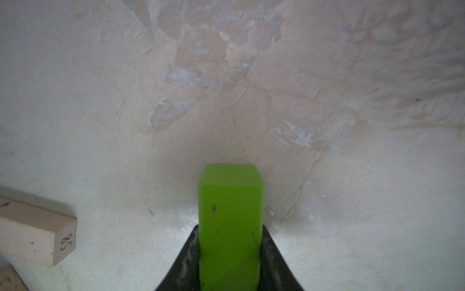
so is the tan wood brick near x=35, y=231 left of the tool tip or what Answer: yep
